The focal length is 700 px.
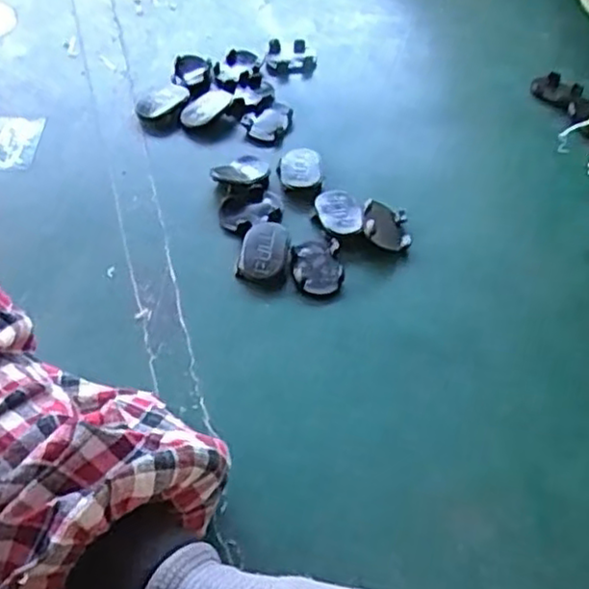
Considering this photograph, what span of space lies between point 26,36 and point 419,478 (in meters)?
0.50

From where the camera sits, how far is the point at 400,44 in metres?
0.61

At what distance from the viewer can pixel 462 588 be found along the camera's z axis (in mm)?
325

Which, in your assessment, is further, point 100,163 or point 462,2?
point 462,2

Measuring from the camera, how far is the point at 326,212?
1.533ft

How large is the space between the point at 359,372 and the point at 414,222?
0.13 metres

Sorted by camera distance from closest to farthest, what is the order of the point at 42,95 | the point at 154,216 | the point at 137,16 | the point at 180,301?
the point at 180,301 < the point at 154,216 < the point at 42,95 < the point at 137,16

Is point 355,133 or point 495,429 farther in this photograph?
point 355,133

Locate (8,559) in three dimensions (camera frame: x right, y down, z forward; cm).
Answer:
(-11.2, 10.4, 28.2)

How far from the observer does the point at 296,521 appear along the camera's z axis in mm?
341

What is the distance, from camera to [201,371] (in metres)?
0.39

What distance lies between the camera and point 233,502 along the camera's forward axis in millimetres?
346

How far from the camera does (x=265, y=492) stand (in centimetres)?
34.8

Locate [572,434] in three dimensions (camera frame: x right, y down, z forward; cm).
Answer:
(15.0, 7.6, 37.5)

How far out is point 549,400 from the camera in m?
0.39

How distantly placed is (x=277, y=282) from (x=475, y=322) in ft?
0.41

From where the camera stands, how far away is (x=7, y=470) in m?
0.29

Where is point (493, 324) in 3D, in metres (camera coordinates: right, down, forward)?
(0.121, 0.018, 0.420)

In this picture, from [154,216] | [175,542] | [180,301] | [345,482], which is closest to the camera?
[175,542]

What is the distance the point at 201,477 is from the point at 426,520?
0.12 metres

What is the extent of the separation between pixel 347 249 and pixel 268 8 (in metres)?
0.31

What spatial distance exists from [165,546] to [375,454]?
136mm

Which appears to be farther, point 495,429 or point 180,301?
point 180,301
